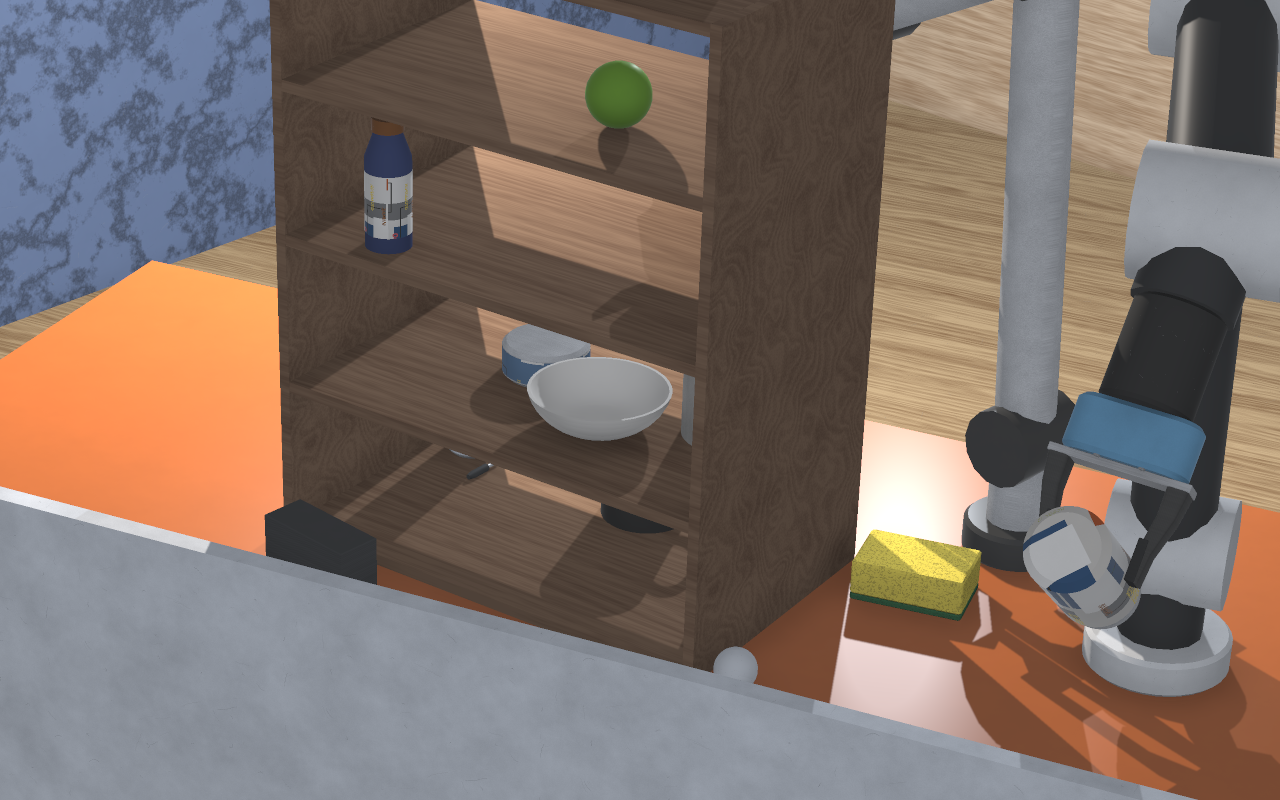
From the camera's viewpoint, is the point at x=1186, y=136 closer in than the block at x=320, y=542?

yes

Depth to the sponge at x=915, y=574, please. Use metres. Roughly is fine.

2.7 m

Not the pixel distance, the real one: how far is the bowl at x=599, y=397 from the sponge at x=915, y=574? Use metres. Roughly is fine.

0.3 m

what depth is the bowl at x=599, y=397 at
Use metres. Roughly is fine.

2.7 m

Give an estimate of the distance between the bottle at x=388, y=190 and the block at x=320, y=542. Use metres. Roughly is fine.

0.3 m

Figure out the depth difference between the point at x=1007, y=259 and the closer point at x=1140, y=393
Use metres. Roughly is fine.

0.7 m

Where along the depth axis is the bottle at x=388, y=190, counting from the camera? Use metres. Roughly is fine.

2.6 m

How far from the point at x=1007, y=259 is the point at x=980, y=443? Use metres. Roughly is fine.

0.2 m

